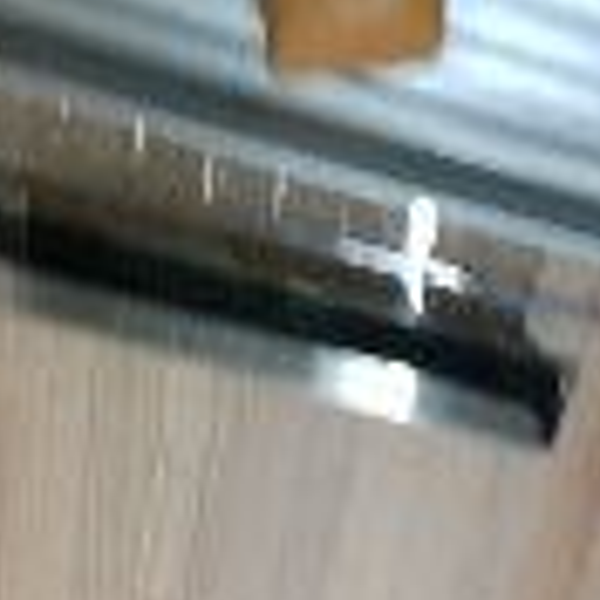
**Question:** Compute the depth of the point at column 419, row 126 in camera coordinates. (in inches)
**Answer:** Depth: 10.4 in.

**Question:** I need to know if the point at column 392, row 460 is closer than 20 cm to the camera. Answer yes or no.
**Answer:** no

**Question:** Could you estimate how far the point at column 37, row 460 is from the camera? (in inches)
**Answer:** Estimated at 14.6 in.

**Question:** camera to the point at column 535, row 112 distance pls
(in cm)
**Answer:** It's roughly 26.1 cm from the lens.

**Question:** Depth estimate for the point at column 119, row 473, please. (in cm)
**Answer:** The camera is 37.9 cm from the point at column 119, row 473.

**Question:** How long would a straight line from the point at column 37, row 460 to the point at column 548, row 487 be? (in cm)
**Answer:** That's roughly 24.4 cm.

